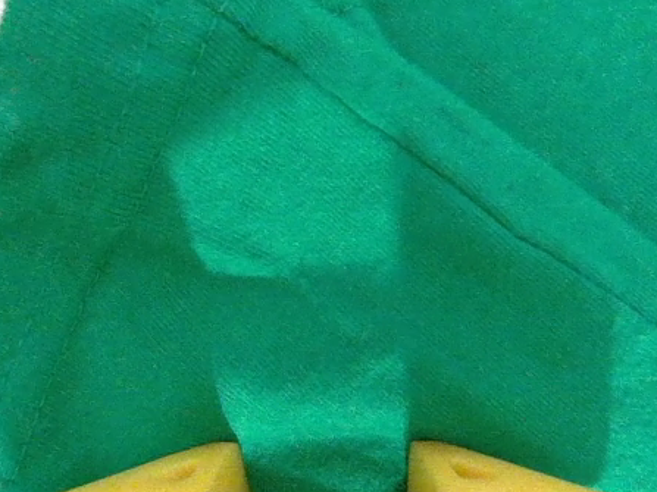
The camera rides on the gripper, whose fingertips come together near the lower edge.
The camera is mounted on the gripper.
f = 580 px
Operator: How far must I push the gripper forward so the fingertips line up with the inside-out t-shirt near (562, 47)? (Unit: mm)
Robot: 22 millimetres
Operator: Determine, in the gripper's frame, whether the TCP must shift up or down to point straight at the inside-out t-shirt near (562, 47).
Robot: up
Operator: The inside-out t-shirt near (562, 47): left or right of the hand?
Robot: right
